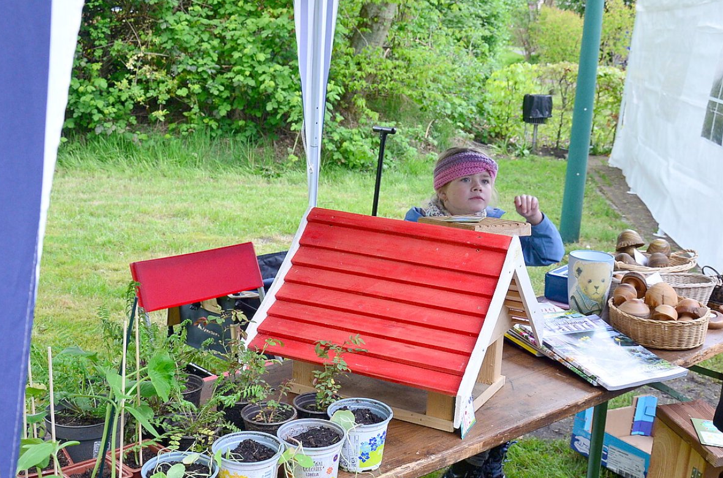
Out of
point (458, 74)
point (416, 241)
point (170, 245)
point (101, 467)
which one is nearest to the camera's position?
point (101, 467)

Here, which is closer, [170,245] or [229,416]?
[229,416]

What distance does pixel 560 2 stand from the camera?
64.4 feet

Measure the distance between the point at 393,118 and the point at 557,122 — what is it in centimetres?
334

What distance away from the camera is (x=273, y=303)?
2146mm

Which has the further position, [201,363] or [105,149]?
[105,149]

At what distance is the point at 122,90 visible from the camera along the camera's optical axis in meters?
9.07

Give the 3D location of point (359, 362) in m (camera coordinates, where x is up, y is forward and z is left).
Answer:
(-0.31, 1.91, 0.01)

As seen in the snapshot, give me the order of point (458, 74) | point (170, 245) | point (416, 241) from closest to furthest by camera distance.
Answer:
point (416, 241) → point (170, 245) → point (458, 74)

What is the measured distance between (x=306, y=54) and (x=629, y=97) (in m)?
7.53

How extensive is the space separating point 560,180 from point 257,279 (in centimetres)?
784

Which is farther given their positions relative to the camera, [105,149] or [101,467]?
[105,149]

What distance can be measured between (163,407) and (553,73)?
40.2 feet

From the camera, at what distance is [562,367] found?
232 cm

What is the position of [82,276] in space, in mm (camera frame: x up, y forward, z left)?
(-270, 5482, 2010)

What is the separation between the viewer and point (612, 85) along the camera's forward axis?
485 inches

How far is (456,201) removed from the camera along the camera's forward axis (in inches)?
118

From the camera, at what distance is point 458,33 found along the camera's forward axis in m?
12.5

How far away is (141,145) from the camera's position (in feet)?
29.4

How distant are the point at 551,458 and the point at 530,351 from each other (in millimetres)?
1346

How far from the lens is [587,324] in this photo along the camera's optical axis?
2.56 meters

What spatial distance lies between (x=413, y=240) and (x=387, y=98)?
8521 mm

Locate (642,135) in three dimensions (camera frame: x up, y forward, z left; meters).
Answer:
(1.28, 9.42, -3.48)
